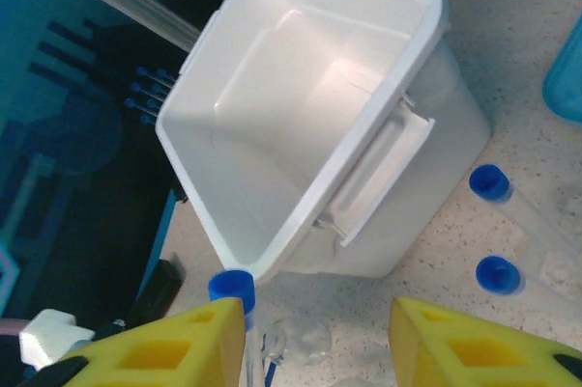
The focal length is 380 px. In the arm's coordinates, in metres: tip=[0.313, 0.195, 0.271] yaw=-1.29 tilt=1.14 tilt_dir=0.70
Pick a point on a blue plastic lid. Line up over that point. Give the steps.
Blue plastic lid: at (488, 181)
Spot straight below the gripper: (565, 361)
Gap right in the picture ≈ 0.024 m, after correcting for the viewing angle (in raw pixels, the point is left of the landing spot)
Gap up in the picture ≈ 0.067 m
Picture right, in the arm's axes = (cos(yaw), sin(yaw)) = (cos(-1.29), sin(-1.29)) = (0.277, -0.961)
Picture up, in the arm's axes = (-sin(yaw), cos(yaw)) = (0.961, 0.277)
Move = gap right × picture right + gap up × picture up = 0.024 × (0.277, -0.961) + 0.067 × (0.961, 0.277) = (0.071, -0.005) m
Target = tip + move = (0.313, 0.195) + (0.071, -0.005) = (0.384, 0.190) m
Length of the move = √(0.071² + (-0.005)²) = 0.071 m
Lined up to begin with (within 0.02 m)? 0.071 ≥ 0.02, so no
